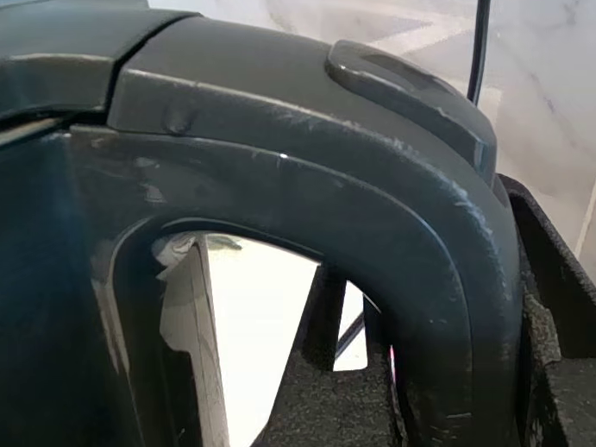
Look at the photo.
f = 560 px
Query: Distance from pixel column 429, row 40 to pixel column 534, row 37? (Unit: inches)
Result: About 2.6 in
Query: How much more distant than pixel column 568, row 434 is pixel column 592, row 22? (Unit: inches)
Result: About 8.0 in
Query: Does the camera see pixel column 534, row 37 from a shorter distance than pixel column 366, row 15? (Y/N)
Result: Y
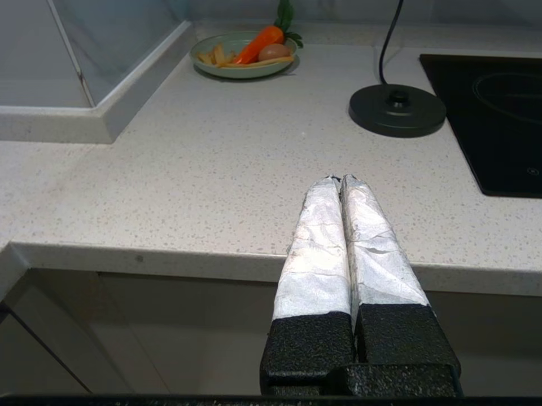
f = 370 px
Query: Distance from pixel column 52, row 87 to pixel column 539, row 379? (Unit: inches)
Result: About 28.3 in
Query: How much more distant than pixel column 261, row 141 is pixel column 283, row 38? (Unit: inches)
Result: About 7.9 in
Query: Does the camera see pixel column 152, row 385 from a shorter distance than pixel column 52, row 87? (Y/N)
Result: N
